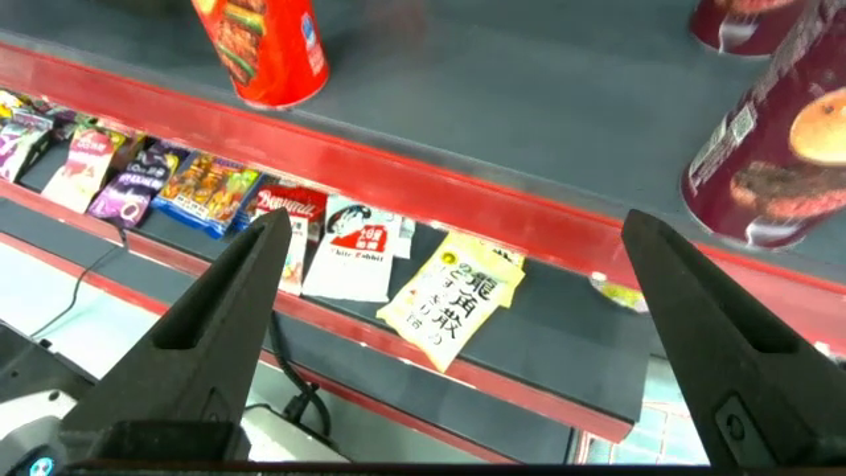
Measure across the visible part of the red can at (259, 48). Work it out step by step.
Physical span ~ 6.0 cm
Edge pixels: (220, 59), (317, 33)
Span in pixels = sqrt((317 - 220)**2 + (59 - 33)**2) = 100 px
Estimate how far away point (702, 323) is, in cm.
8.9
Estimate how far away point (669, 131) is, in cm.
26.4
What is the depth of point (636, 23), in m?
0.328
